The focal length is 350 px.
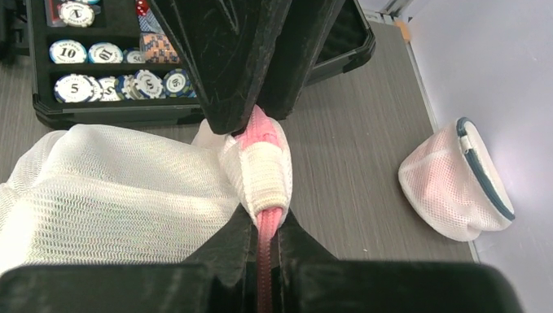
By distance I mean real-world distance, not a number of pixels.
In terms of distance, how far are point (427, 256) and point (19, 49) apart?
628 mm

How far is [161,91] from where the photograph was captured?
44.9cm

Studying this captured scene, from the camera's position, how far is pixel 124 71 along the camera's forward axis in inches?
17.20

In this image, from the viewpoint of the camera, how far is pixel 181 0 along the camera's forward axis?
11.4 centimetres

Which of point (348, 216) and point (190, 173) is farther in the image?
point (348, 216)

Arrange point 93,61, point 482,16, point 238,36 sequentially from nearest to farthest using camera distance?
point 238,36 < point 93,61 < point 482,16

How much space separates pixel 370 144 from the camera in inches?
23.90

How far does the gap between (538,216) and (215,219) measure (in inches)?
22.53

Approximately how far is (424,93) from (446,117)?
0.225 ft

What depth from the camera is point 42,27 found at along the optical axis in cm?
41.6

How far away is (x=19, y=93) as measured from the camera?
432 mm

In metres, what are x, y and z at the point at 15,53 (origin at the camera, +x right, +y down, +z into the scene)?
(-0.307, -0.122, 0.409)

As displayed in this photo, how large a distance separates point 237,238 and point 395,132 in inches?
23.34

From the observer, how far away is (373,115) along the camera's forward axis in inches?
25.17

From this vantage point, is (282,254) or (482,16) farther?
(482,16)

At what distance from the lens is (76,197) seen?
126 mm

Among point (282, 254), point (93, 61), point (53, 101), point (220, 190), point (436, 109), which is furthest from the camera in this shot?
point (436, 109)

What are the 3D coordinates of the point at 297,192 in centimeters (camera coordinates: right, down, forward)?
(3.1, 5.3, 51.8)

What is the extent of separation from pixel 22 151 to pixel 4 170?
28 millimetres

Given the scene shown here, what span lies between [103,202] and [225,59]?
0.231 feet

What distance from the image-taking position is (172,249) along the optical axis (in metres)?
0.137

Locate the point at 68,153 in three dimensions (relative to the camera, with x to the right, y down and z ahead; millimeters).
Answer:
(-84, -1, 140)

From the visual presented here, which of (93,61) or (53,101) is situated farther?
(93,61)
